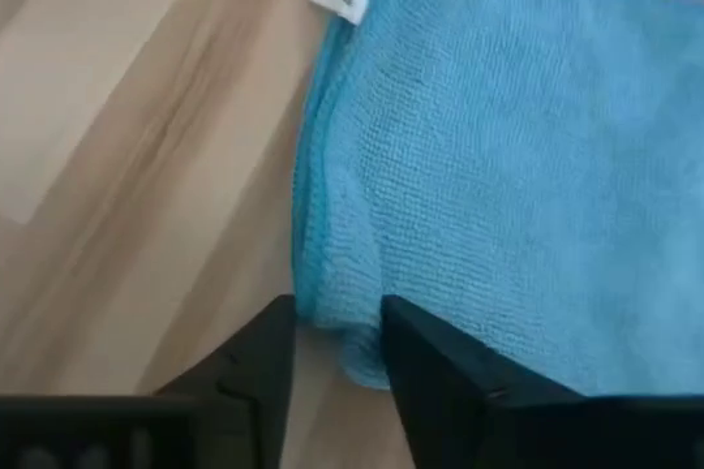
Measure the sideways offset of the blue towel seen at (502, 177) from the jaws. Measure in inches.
That's 2.0 inches to the right.
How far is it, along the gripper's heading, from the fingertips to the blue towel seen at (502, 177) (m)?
About 0.030 meters along the axis.
